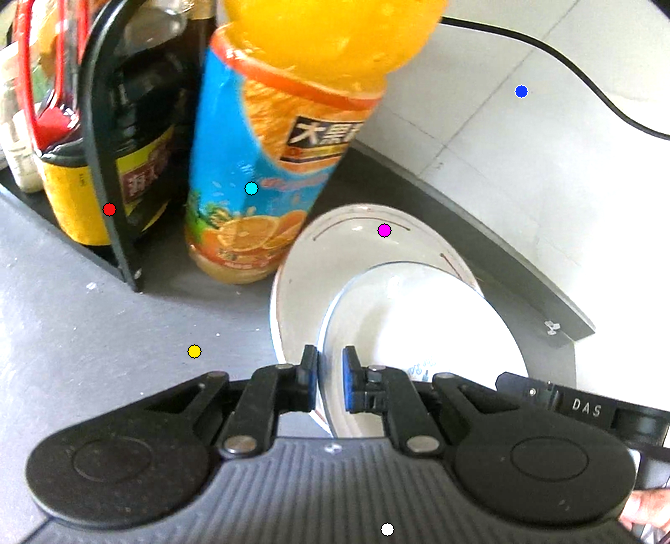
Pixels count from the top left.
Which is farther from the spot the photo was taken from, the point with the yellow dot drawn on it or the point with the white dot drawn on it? point with the yellow dot drawn on it
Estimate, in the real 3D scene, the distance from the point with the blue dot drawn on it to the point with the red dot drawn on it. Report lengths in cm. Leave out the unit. 32.3
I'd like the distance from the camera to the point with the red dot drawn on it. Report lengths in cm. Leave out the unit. 12.4
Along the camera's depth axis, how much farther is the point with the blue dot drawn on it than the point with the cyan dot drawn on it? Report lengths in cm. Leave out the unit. 6.3
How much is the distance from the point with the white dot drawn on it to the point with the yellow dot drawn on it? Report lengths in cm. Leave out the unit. 19.8
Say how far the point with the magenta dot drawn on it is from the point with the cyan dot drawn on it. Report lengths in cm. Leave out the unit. 15.3
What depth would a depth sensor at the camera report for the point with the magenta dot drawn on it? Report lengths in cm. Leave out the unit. 26.9
